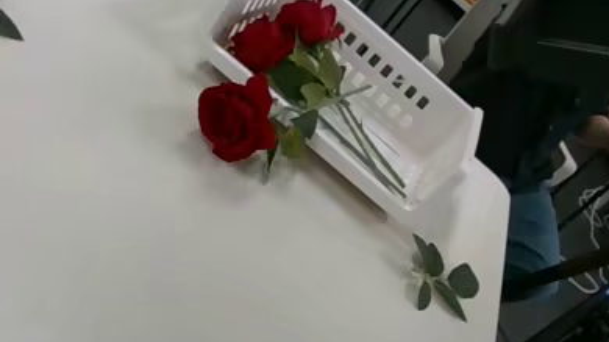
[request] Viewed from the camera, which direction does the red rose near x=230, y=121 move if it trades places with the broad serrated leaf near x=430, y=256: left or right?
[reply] right
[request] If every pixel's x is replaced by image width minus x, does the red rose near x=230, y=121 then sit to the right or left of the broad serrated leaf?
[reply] right
